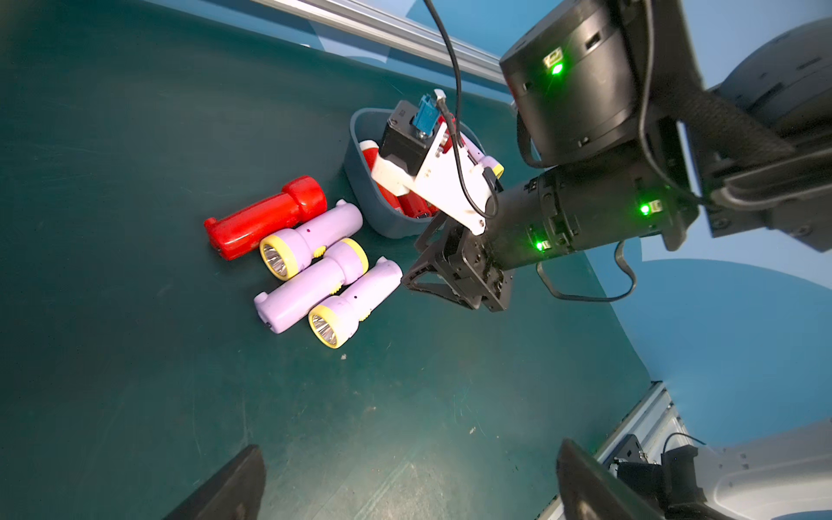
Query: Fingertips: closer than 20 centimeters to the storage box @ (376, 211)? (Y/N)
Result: N
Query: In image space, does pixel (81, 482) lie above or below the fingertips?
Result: below
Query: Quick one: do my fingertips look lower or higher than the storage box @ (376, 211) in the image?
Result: lower
